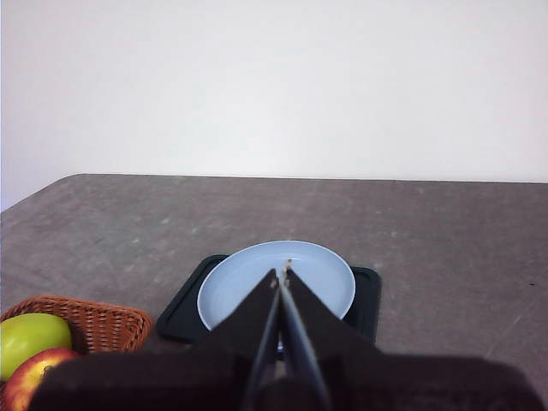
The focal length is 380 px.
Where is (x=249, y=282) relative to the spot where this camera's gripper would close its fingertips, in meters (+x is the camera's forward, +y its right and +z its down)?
(0.409, -0.044, 0.079)

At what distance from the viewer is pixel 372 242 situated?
59.8cm

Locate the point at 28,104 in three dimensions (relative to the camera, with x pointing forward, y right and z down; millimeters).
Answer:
(972, -632, -250)

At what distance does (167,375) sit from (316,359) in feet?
0.108

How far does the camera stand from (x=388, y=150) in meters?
0.754

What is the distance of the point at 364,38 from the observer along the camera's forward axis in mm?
671

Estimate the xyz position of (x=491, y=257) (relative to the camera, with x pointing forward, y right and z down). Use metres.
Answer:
(0.534, 0.290, 0.073)

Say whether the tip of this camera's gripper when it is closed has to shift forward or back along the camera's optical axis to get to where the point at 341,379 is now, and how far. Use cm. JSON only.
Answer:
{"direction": "back", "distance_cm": 6.5}

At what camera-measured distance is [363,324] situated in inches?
17.82

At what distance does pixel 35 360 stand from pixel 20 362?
4.3 centimetres

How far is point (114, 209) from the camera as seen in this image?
0.815 meters

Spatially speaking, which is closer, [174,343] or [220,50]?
[174,343]

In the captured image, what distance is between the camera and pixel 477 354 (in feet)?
1.328

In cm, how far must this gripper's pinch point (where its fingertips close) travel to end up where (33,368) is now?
35.3

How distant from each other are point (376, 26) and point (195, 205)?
1.544 ft

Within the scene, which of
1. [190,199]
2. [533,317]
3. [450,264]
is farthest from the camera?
[190,199]

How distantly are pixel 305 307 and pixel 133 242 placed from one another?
649mm

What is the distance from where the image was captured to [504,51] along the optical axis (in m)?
0.618

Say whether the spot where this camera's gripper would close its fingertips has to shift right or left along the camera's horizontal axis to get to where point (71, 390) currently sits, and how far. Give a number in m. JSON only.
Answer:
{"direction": "left", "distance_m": 0.029}

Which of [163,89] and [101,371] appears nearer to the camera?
[101,371]

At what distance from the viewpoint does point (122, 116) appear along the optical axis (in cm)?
90.8

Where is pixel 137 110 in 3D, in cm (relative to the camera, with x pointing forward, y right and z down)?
(88.6, -32.8, -21.6)

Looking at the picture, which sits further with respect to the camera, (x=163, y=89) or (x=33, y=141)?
(x=33, y=141)

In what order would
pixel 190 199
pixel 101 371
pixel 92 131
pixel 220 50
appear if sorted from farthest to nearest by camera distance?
pixel 92 131, pixel 190 199, pixel 220 50, pixel 101 371

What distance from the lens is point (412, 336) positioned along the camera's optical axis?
0.437 metres

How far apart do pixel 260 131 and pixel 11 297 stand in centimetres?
52.6

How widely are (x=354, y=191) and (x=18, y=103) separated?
0.871 m
